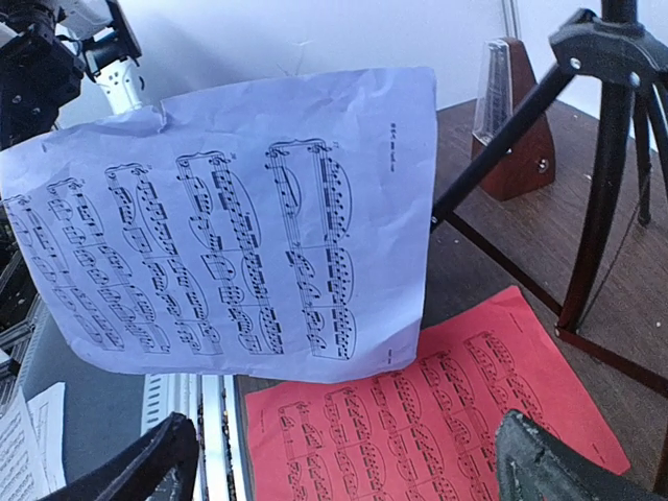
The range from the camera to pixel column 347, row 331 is 22 centimeters.
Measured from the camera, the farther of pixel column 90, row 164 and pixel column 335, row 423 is pixel column 335, row 423.
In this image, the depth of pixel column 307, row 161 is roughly 16 centimeters.
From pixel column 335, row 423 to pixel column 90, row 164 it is 27 centimeters.
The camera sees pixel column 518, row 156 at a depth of 40 centimeters.
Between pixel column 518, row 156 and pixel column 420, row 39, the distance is 41 centimeters.
